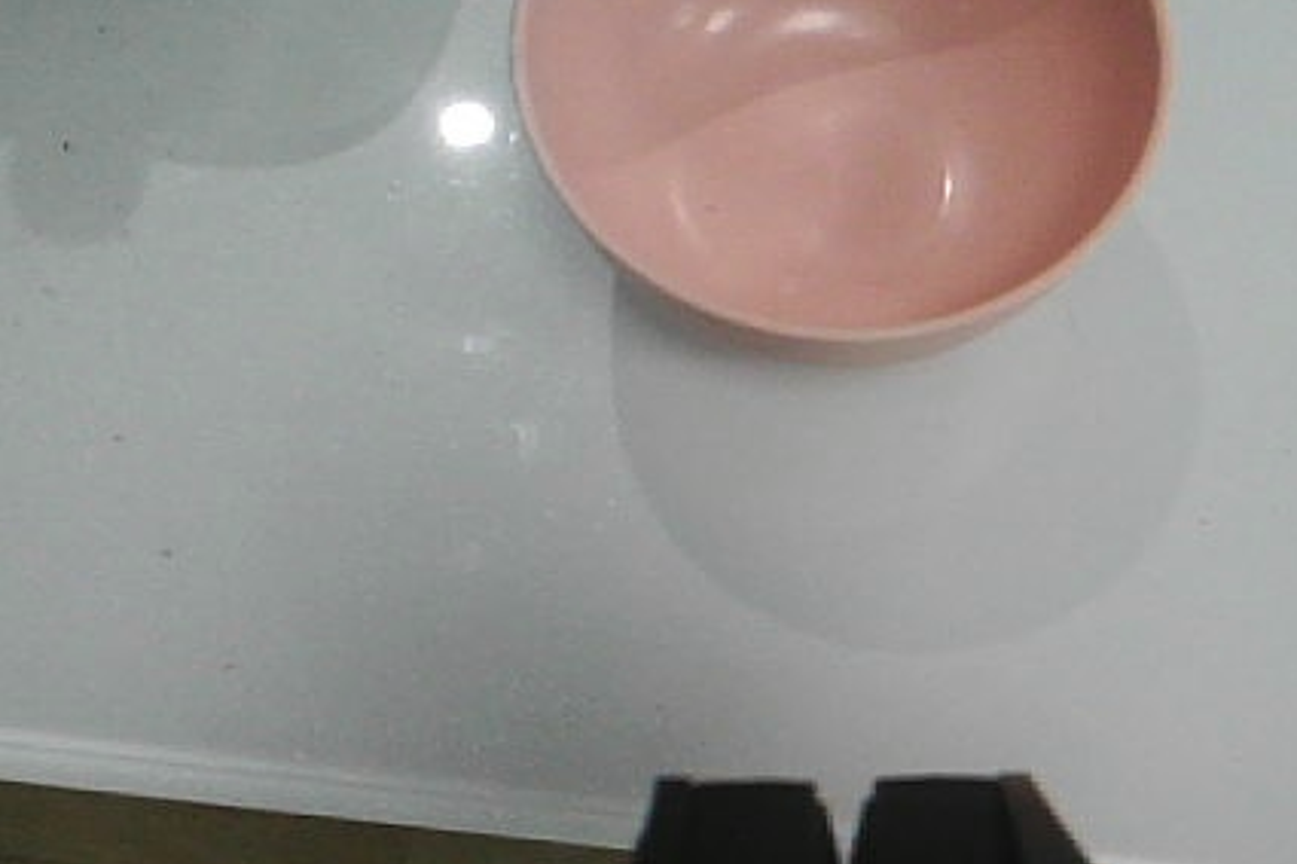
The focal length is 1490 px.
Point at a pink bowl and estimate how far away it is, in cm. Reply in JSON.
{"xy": [843, 35], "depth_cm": 35.7}
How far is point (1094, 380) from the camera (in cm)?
34.7
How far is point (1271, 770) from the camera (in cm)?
31.8
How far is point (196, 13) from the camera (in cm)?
37.0
